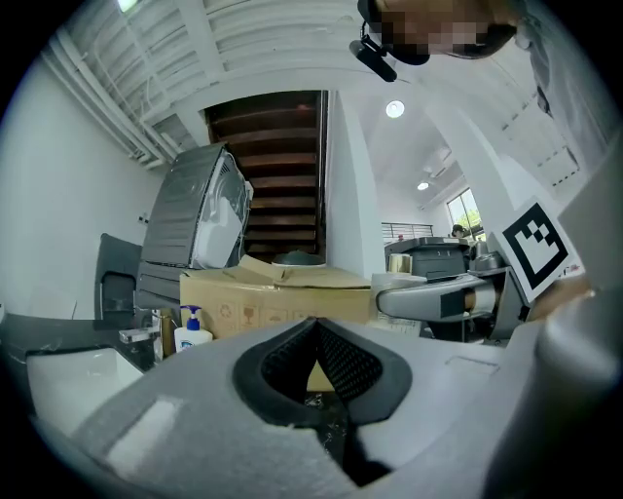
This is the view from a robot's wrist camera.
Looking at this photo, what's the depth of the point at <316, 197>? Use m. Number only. 1.76
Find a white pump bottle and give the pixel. <193, 332>
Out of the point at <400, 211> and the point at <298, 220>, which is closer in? point at <298, 220>
